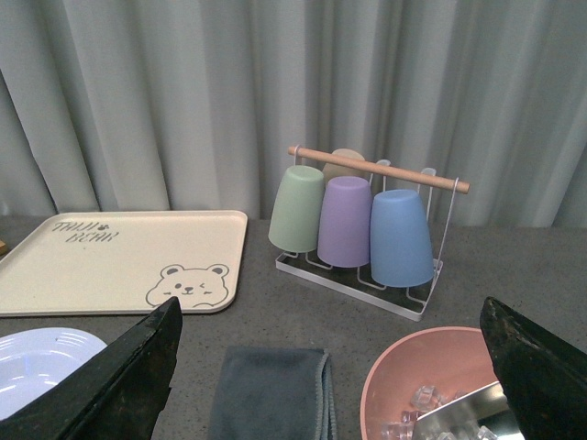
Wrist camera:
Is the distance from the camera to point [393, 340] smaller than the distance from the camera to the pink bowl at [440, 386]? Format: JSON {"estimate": false}
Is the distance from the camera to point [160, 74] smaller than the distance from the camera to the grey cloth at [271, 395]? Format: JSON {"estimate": false}
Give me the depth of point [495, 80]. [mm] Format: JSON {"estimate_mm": 597}
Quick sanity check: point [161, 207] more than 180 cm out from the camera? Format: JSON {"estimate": false}
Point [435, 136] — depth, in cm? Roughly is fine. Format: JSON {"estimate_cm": 64}
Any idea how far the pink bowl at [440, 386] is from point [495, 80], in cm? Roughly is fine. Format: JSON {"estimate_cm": 50}
